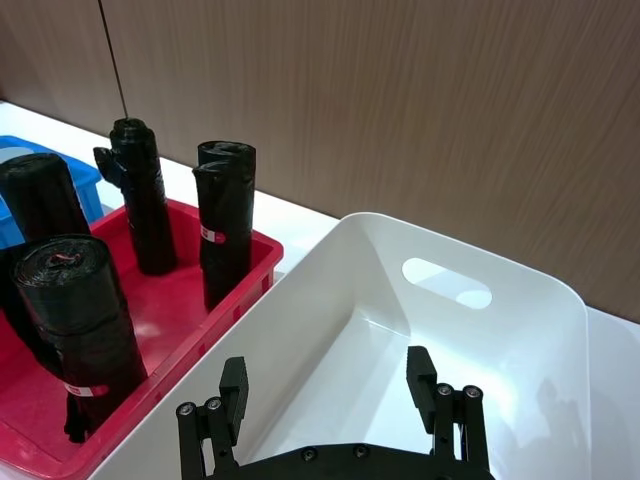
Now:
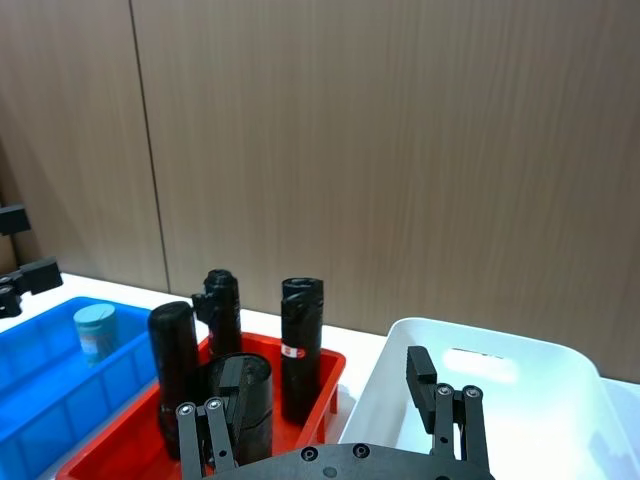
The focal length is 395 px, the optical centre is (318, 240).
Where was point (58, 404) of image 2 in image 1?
out of view
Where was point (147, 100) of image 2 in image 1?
out of view
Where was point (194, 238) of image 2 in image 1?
[151, 81]
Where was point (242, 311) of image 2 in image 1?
hidden
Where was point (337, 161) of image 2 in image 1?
out of view
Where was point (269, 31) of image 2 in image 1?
out of view
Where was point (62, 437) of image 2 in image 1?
out of view
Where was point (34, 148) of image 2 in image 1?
out of view
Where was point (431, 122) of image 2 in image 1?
out of view
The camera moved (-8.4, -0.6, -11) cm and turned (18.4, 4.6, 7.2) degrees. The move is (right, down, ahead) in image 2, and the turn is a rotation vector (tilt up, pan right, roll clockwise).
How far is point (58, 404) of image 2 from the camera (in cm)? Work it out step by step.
Match in image 1: out of view, so can't triangulate
Depth by eye ≈ 38.8 cm
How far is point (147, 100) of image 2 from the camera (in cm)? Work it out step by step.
Match in image 1: out of view, so can't triangulate
Depth by eye ≈ 63.8 cm
